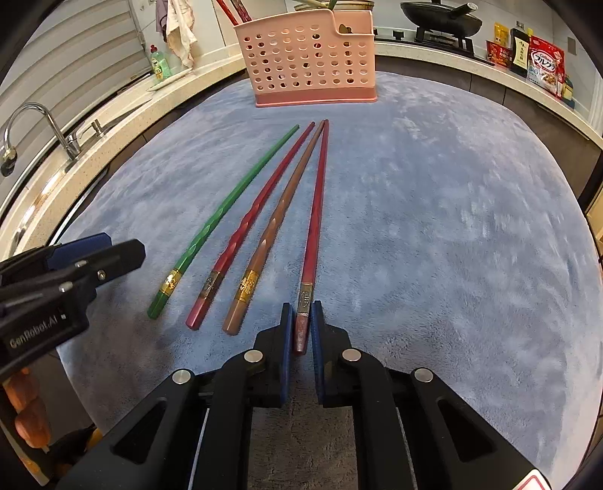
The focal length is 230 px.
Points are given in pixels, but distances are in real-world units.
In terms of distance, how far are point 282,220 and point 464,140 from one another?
0.752 feet

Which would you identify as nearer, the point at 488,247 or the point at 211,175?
the point at 488,247

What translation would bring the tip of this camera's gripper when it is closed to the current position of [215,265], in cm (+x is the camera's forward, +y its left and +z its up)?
(1.6, 5.9, 2.9)

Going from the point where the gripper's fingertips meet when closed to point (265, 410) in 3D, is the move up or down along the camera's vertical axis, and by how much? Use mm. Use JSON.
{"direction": "down", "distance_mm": 43}

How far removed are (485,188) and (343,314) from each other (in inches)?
6.68

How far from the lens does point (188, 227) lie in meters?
0.177

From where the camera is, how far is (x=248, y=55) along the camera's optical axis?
0.235m

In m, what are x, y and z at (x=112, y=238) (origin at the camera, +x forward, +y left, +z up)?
(0.192, 0.209, 0.016)

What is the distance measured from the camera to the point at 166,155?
27.0cm

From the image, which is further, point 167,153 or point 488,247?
point 167,153

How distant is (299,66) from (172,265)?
0.950 feet

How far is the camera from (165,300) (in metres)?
0.140

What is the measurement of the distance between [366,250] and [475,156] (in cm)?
17.9

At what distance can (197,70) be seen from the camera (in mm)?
583

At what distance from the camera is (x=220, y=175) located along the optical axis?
0.210 metres

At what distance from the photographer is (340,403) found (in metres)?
0.064

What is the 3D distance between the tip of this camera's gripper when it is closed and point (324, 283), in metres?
0.023

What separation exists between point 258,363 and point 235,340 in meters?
0.056

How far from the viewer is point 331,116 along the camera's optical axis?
0.251 m

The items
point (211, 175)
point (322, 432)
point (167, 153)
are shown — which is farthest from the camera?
point (167, 153)

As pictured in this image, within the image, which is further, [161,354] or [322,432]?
[161,354]

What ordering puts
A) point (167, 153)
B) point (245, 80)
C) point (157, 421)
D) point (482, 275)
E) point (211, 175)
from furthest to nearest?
point (245, 80), point (167, 153), point (211, 175), point (482, 275), point (157, 421)

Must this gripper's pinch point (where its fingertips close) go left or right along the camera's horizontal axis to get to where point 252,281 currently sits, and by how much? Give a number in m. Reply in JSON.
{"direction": "left", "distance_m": 0.031}

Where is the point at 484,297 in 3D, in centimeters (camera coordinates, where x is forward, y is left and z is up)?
(10.9, -11.0, -2.7)

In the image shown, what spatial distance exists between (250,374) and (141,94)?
1216 millimetres

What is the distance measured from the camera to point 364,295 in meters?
0.125

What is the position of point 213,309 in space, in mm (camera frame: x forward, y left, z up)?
(133, 55, -34)
